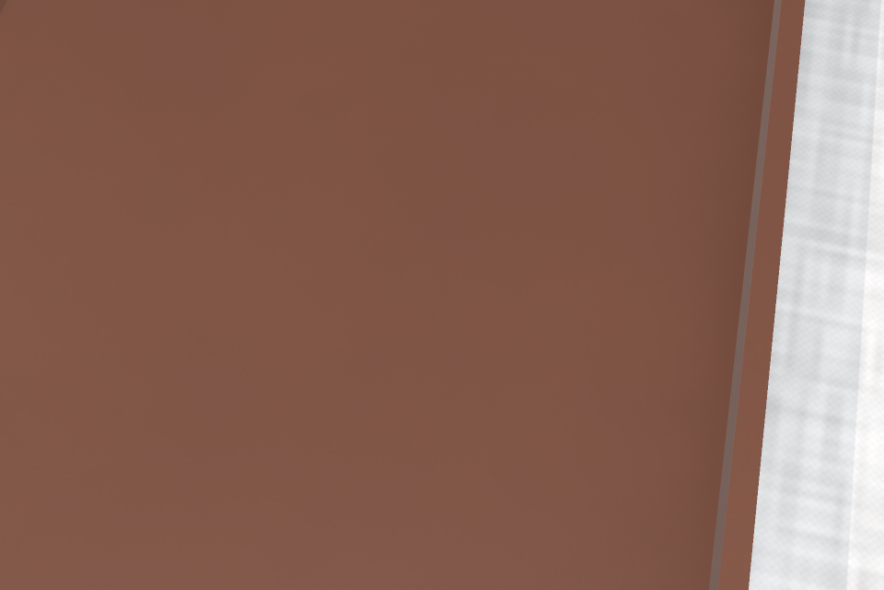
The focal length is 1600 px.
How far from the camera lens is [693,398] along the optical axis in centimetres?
40.0

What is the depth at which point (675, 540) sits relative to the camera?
0.378 metres

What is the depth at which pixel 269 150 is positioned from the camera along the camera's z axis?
1.434 feet

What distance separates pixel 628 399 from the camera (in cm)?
39.9

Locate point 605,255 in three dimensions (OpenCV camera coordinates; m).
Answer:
(0.043, -0.010, 0.423)

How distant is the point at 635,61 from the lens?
0.462 m

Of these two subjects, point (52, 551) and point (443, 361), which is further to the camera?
point (443, 361)

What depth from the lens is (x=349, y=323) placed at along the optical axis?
407 millimetres

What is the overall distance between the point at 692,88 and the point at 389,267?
0.353ft

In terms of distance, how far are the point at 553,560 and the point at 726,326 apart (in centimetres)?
8.1

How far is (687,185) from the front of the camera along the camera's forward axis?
17.23 inches

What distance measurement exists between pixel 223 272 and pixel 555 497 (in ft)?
0.343

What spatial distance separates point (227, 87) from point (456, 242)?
8.2 cm

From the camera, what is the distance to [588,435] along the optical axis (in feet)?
1.287

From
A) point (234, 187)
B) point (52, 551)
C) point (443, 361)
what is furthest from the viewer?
point (234, 187)

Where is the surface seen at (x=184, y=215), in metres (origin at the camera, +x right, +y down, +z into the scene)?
(-0.068, -0.021, 0.424)

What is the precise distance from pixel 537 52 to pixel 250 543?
172 mm

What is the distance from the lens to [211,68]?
1.485ft

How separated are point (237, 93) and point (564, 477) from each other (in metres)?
0.147

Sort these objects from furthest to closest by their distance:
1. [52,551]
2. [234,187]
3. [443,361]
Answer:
[234,187] → [443,361] → [52,551]

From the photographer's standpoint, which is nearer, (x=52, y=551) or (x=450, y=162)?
(x=52, y=551)

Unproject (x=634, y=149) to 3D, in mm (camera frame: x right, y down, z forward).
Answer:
(53, -40, 444)

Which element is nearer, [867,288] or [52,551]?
[52,551]
